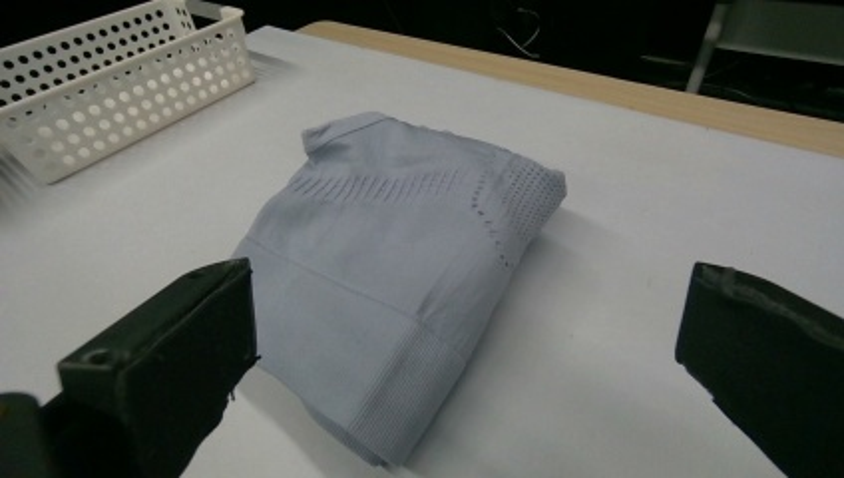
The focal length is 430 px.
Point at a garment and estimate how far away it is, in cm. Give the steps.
Pixel: (395, 232)
Edges: (299, 395), (451, 134)
Size in pixels = √((451 - 299)² + (395 - 134)²) = 302 px
True size ≈ 16.4 cm
Depth = focal length · true size / size in pixels = 430 · 16.4 / 302 = 23.4 cm
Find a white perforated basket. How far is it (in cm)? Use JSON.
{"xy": [112, 76], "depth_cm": 39.2}
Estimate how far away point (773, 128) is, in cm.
33.8
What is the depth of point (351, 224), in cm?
24.9
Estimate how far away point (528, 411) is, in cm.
20.8
